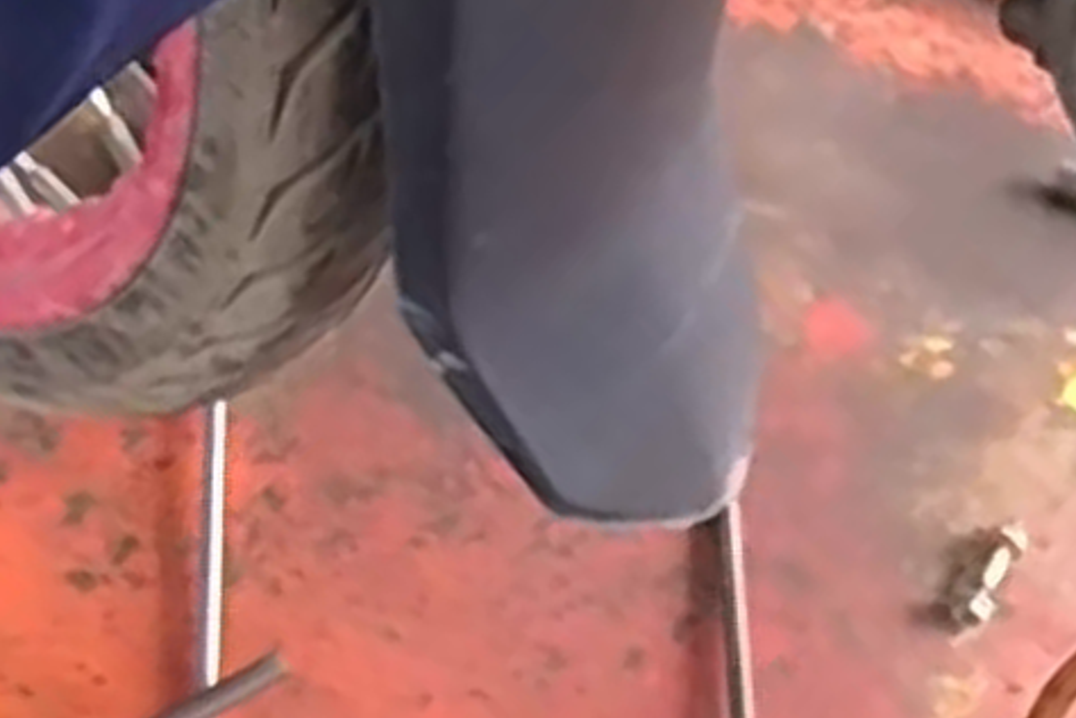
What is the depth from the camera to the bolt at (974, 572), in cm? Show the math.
Edge pixels: (1007, 523), (955, 634)
Real size across the view: about 3.8 cm
Size in pixels = sqrt((1007 - 955)^2 + (634 - 523)^2) = 123 px
Focal length: about 1720 px
Depth = focal length * real size / size in pixels = 1720 * 3.8 / 123 = 53.1 cm
